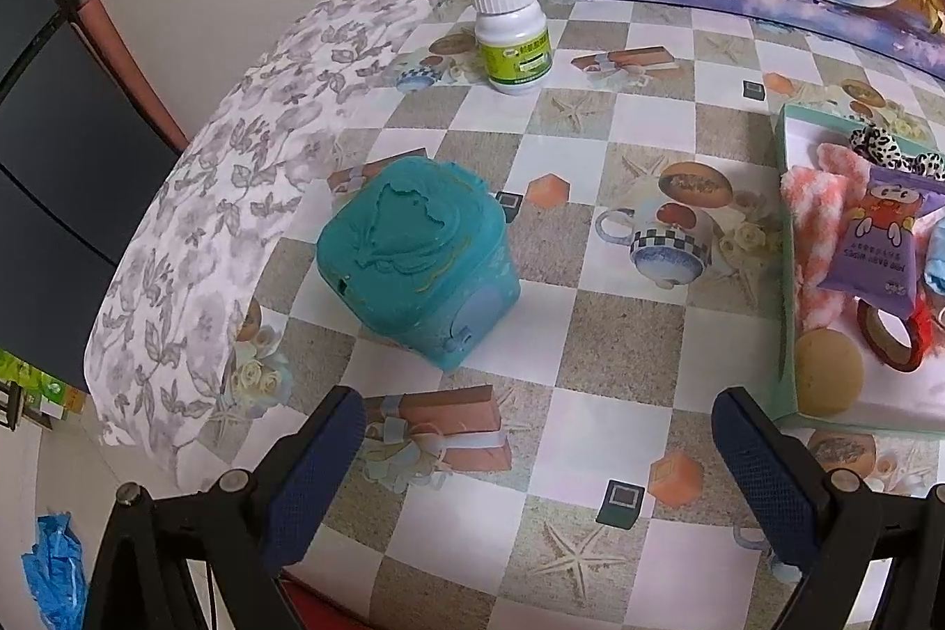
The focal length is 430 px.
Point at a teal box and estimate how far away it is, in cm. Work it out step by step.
Location: (416, 255)
Endpoints: (364, 323), (490, 195)
Size in the image = √((490 - 364)² + (323 - 195)²) = 180 px
True size ≈ 8.0 cm
Depth = focal length · true size / size in the image = 430 · 8.0 / 180 = 19.1 cm
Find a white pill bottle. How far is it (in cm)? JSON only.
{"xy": [512, 32], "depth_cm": 28.7}
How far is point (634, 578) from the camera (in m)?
0.173
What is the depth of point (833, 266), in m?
0.198
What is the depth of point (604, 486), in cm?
20.0
